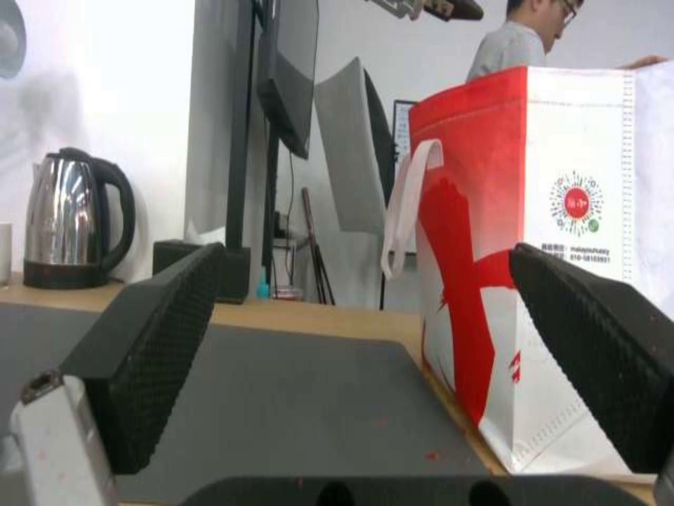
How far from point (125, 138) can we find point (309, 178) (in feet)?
7.638

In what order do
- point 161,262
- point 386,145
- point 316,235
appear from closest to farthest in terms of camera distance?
1. point 161,262
2. point 386,145
3. point 316,235

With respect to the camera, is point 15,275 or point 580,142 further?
point 15,275

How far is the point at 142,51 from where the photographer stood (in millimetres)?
852

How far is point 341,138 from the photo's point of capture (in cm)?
196.9

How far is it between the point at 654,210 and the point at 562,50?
10.419 feet

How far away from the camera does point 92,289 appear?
78.7 cm

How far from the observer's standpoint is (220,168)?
1113 millimetres

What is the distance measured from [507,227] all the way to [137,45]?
93.9 centimetres

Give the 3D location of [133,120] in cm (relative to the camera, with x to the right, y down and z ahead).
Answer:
(-53.5, -26.3, 86.5)

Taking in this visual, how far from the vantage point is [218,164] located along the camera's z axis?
108.9 centimetres

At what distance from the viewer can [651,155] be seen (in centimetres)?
30.1

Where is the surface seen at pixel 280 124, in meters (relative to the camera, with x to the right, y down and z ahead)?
(-0.197, -0.328, 1.122)

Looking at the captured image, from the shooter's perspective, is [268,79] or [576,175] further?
[268,79]

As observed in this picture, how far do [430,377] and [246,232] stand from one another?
92.9 cm

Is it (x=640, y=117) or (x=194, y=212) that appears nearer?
(x=640, y=117)

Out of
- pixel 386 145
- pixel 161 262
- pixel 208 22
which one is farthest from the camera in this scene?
pixel 386 145

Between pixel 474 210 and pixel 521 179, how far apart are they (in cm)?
4.8

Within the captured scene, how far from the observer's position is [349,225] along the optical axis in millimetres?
2323

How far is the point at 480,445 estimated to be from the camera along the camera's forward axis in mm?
359

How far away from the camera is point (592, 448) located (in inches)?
12.16

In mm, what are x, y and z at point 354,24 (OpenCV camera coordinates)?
(131, -1542, 2995)

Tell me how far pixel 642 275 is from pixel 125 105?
3.417 ft
